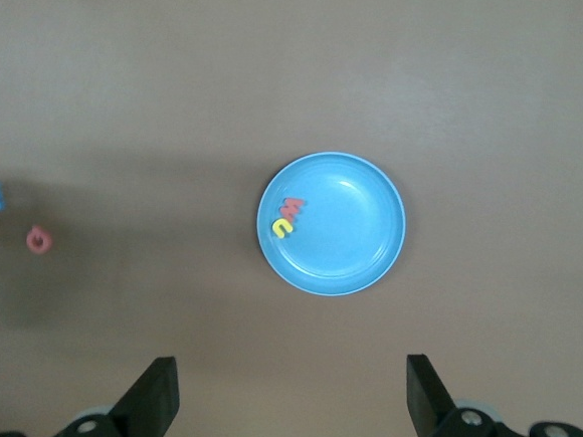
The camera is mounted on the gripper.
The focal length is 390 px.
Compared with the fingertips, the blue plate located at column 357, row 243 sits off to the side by 7 cm to the right.
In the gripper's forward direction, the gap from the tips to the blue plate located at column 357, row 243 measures 38 cm.
